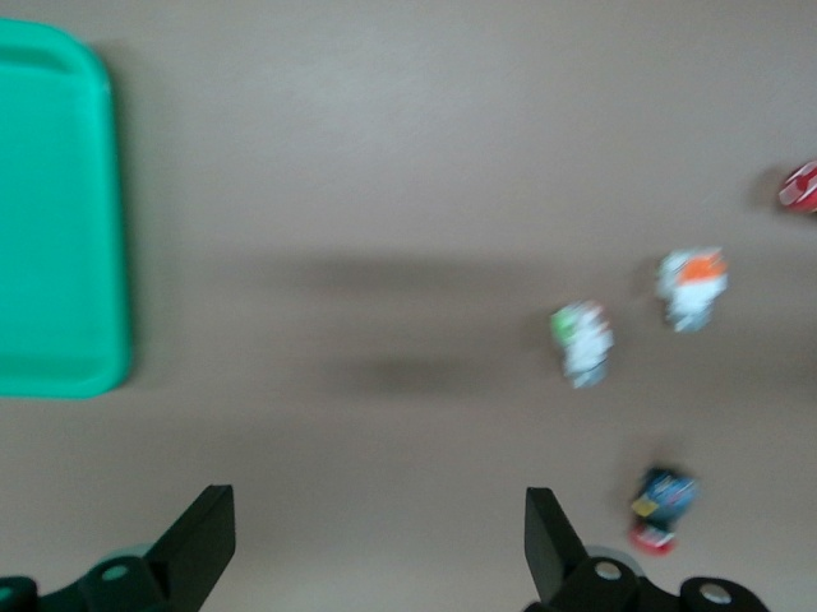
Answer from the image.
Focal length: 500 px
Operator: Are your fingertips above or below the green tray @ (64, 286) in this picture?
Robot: The fingertips appear below the green tray @ (64, 286) in the picture.
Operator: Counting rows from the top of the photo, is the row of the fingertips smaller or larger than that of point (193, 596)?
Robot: The row number is smaller for the fingertips.
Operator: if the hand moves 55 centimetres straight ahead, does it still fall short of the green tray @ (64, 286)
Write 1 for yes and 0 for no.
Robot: 0
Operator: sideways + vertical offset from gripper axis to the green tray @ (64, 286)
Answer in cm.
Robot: Move the gripper 26.6 centimetres to the left and 6.2 centimetres up.
